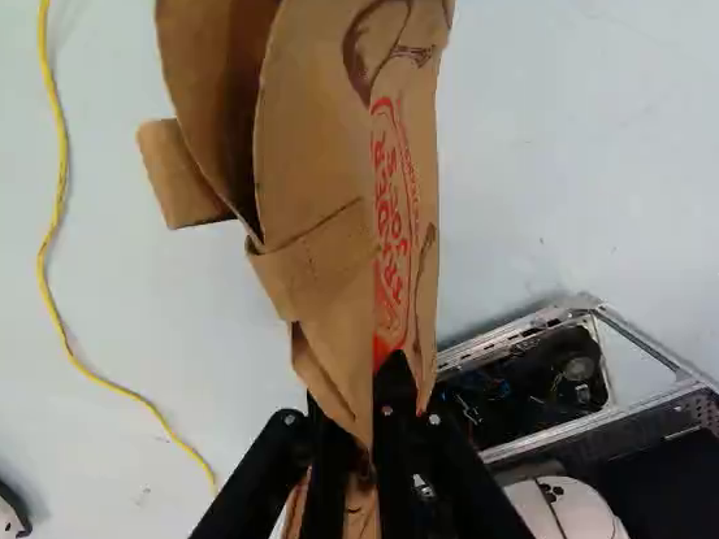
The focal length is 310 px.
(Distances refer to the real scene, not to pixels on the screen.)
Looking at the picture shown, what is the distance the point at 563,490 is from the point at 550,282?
42.1 centimetres

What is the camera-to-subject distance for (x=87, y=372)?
2.378 ft

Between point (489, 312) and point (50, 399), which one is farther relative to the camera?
point (50, 399)

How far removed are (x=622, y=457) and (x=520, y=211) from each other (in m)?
0.413

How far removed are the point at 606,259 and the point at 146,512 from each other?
1.418m

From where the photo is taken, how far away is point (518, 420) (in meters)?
0.554

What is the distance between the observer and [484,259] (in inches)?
24.61

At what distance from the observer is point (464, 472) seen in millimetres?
99

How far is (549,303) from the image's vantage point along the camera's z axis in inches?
25.82

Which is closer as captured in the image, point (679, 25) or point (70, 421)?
point (679, 25)

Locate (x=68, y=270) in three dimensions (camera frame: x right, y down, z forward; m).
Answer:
(-0.605, 0.003, 0.638)

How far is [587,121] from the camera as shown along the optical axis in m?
0.535

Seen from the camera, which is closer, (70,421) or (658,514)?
(658,514)

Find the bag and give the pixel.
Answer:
[324,161]

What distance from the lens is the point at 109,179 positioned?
57.5cm

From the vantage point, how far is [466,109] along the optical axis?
53.2 centimetres

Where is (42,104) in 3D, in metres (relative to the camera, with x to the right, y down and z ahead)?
(-0.543, -0.283, 0.532)

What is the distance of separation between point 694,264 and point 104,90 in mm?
1149
